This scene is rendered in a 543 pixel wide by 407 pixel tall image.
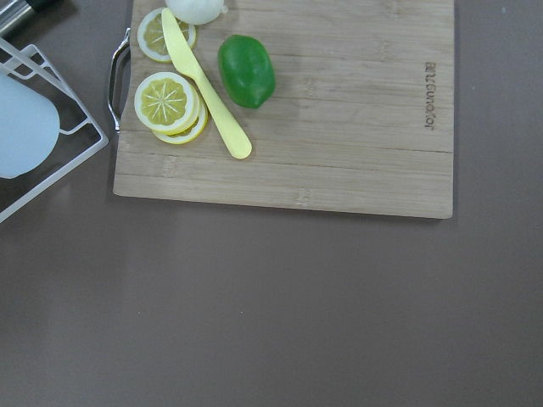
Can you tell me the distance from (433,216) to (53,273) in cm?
37.6

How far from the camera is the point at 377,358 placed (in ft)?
1.236

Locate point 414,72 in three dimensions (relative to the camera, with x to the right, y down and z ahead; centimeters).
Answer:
(14.2, -13.2, 39.0)

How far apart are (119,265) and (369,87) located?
30.4cm

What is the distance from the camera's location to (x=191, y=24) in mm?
392

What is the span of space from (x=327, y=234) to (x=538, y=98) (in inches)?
10.18

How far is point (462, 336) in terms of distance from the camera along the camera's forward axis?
378 mm

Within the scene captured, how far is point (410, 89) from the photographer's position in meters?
0.388

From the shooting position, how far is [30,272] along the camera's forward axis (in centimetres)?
39.2

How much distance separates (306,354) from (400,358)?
8.9 cm

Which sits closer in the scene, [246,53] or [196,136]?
[246,53]

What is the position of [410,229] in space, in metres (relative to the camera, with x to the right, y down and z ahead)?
(0.137, 0.024, 0.389)

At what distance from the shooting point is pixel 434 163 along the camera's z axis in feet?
1.246

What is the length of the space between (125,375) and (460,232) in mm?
355

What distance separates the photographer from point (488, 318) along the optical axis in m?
0.380

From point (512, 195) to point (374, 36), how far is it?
210mm

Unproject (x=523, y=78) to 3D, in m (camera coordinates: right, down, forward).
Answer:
(0.260, -0.131, 0.405)

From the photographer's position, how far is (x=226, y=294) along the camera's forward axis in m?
0.385

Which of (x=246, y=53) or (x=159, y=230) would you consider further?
(x=159, y=230)

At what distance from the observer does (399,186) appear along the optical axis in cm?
37.9

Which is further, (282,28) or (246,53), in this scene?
(282,28)
